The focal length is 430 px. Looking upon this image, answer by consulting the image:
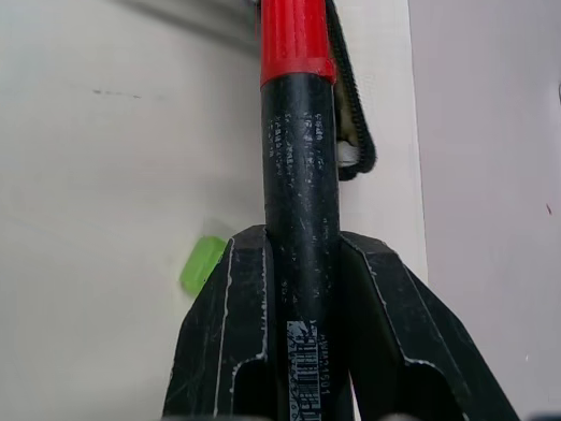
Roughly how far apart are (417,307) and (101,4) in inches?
7.60

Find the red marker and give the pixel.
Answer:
[297,130]

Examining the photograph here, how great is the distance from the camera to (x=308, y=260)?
84mm

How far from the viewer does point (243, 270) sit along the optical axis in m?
0.075

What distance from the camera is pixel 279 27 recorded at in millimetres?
95

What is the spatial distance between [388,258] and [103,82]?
160 millimetres

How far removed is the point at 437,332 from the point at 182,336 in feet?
0.125

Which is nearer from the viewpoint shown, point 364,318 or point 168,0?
point 364,318

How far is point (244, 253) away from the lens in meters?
0.080

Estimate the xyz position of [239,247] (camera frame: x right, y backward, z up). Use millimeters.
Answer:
(-8, -83, -7)

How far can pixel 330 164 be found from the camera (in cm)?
9.2

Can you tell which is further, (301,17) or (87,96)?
(87,96)

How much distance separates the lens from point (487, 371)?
0.061 m

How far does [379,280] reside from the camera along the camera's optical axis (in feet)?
0.237

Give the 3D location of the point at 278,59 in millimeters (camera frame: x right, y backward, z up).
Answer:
(0, -94, 34)

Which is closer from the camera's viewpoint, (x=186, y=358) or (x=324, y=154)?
(x=186, y=358)

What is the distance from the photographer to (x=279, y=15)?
0.315 feet
